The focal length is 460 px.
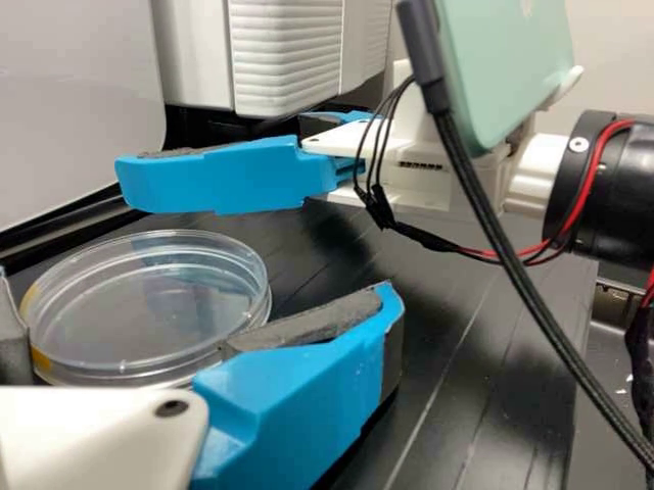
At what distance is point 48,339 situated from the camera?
6.52 inches

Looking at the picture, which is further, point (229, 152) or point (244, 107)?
point (244, 107)

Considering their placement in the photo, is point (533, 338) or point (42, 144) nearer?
point (533, 338)

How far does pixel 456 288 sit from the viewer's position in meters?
0.226

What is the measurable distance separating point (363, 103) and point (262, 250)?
435mm

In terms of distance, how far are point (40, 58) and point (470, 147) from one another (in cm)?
23.8

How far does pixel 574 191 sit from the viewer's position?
159 millimetres

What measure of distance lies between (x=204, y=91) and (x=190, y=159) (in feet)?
0.523

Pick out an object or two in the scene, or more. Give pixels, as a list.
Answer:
- clear round petri dish [147,300]

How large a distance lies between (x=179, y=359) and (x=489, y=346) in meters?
0.121

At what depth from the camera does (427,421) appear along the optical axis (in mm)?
154

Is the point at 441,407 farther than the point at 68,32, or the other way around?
the point at 68,32

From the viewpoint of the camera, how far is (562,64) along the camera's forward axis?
188 millimetres

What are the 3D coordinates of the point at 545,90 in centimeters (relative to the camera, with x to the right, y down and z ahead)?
(7.9, -5.4, 16.5)

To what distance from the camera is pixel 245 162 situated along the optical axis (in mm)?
214

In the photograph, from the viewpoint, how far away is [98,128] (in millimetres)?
288

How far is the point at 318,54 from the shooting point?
385 mm

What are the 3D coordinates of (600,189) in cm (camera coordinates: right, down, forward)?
(9.3, -1.7, 15.5)
